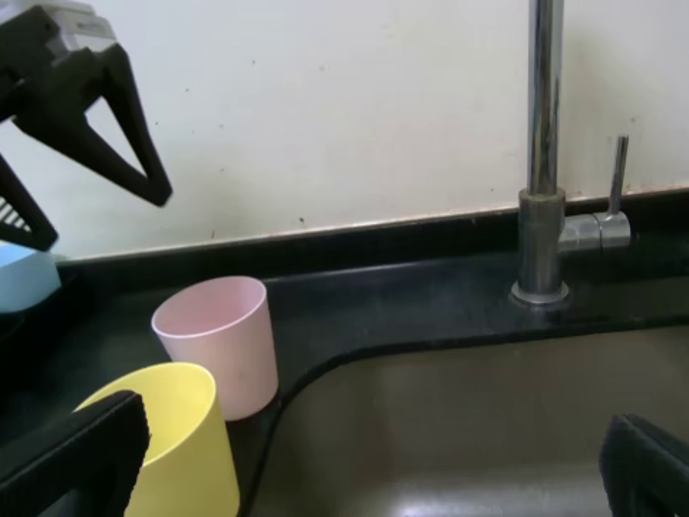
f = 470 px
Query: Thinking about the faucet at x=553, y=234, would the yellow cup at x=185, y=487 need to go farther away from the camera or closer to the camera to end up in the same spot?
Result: Farther
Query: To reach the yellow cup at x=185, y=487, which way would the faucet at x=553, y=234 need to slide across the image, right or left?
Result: Left
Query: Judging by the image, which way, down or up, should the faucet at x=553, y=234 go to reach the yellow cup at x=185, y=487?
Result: Down
